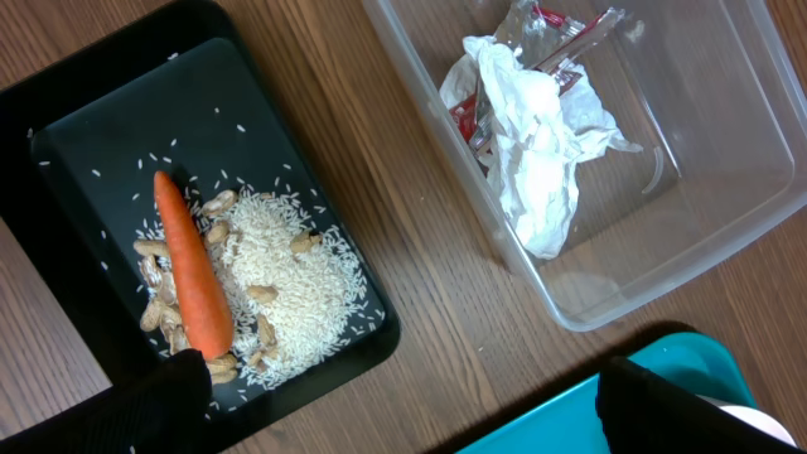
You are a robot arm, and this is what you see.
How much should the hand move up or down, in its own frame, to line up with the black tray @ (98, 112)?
1.9cm up.
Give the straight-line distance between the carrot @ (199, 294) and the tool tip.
23.4cm.
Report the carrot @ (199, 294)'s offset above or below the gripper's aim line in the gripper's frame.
9.2cm down.
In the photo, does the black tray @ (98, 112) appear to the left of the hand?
Yes.
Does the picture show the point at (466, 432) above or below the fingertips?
Below.
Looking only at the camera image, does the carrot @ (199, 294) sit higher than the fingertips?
Yes.
